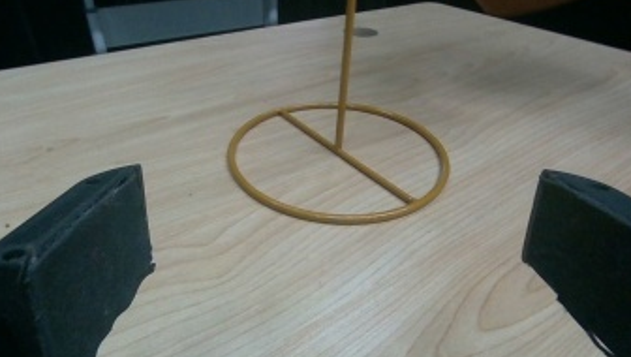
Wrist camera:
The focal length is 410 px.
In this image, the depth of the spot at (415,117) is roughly 35.9 centimeters.
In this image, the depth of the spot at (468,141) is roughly 32.7 centimeters.
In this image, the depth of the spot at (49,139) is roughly 30.9 centimeters.
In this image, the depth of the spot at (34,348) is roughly 5.9 centimeters.
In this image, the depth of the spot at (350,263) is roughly 21.5 centimeters.
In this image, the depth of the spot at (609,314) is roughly 7.4 centimeters.
